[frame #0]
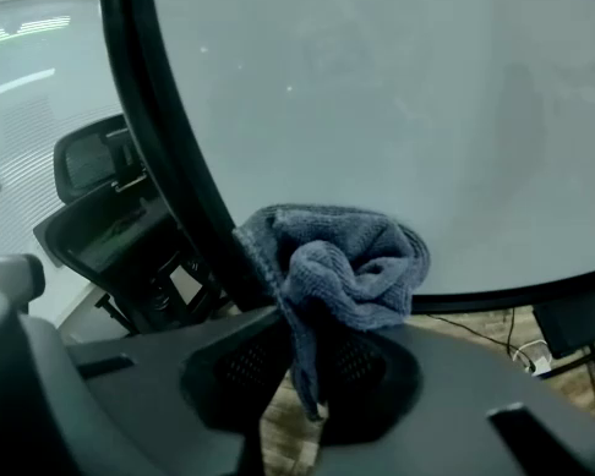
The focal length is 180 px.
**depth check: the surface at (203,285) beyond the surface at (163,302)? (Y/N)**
Y

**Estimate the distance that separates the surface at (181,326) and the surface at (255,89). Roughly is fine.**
92 centimeters

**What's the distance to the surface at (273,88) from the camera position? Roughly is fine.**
6 centimeters

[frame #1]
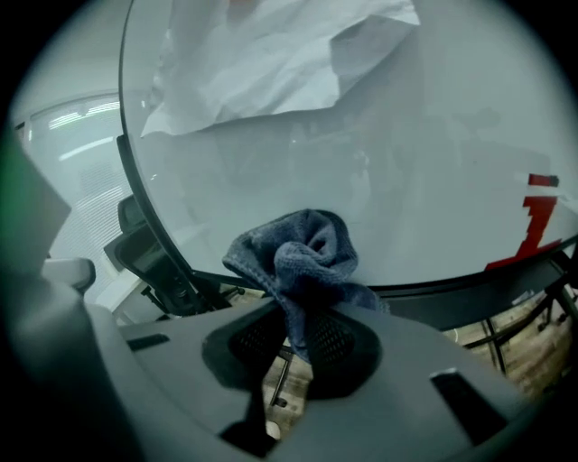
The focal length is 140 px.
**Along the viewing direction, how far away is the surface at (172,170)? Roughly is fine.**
12 centimeters

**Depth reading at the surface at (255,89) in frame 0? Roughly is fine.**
6 centimeters

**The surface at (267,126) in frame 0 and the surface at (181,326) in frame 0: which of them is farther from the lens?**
The surface at (181,326) in frame 0

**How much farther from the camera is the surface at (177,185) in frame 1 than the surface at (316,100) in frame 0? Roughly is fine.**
7 centimeters

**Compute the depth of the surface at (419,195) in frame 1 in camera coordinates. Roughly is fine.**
8 centimeters

